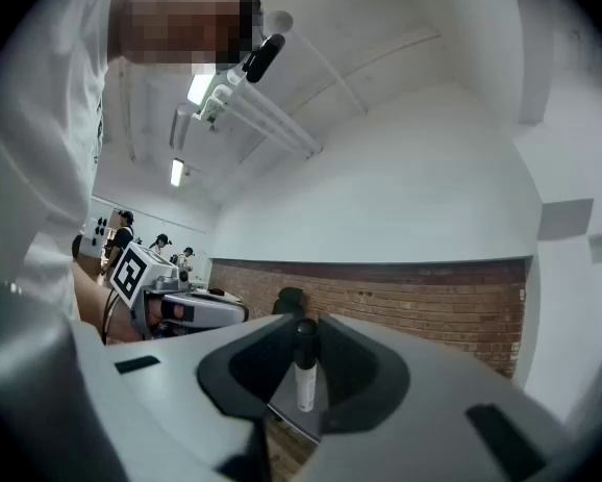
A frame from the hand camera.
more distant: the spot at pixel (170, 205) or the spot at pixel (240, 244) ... the spot at pixel (170, 205)
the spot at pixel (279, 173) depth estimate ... 2.2m
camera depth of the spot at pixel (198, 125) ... 1.6m
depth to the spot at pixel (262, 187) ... 2.5m
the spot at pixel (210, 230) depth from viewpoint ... 3.7m
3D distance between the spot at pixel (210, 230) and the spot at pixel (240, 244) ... 1.8m
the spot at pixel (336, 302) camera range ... 1.2m
